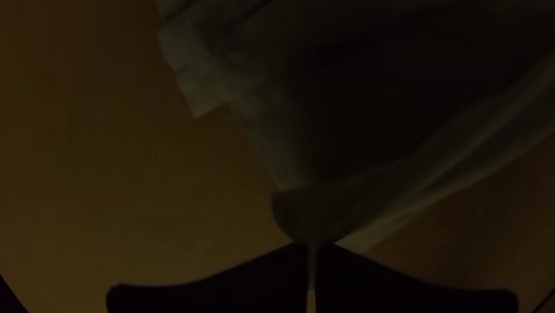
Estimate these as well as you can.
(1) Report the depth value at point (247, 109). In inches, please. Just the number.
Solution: 6.1
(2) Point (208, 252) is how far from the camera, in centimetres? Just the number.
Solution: 17.7
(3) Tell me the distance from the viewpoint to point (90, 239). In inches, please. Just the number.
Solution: 6.6
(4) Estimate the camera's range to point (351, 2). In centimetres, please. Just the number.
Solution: 13.7
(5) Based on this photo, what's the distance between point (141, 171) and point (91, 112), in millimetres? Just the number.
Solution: 50
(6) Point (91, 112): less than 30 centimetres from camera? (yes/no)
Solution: yes
